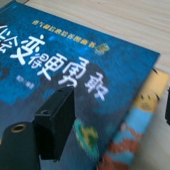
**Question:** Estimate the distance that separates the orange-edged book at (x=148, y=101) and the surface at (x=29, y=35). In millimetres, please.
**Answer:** approximately 164 mm

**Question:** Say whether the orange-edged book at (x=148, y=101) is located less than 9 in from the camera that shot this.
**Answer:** yes

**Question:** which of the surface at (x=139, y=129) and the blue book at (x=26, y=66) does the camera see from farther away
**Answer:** the blue book at (x=26, y=66)

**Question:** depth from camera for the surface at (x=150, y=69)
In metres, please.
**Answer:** approximately 0.142 m

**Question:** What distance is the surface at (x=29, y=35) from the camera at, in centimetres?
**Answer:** approximately 20.3 cm

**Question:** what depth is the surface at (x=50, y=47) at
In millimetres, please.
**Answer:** approximately 183 mm

